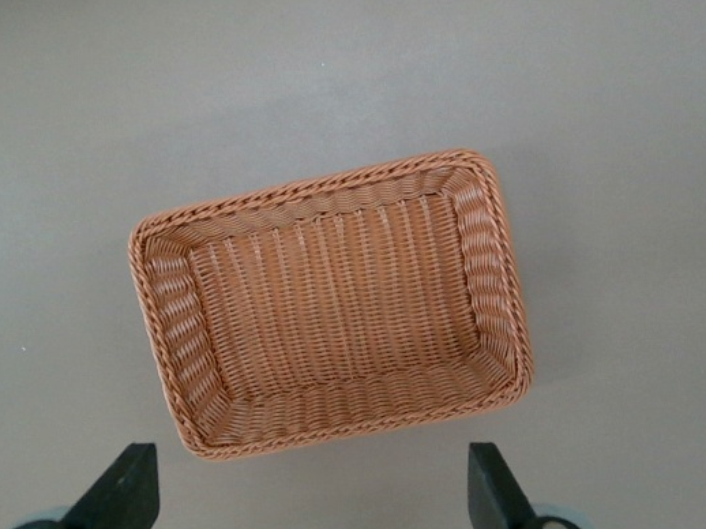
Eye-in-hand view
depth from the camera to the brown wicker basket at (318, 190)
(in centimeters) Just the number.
47.0
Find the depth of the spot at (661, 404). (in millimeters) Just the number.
558
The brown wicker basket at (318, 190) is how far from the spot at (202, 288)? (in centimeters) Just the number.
16.9
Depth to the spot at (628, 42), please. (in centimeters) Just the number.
50.7
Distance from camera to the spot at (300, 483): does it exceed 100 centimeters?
no
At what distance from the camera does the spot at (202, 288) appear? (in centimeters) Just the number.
54.1
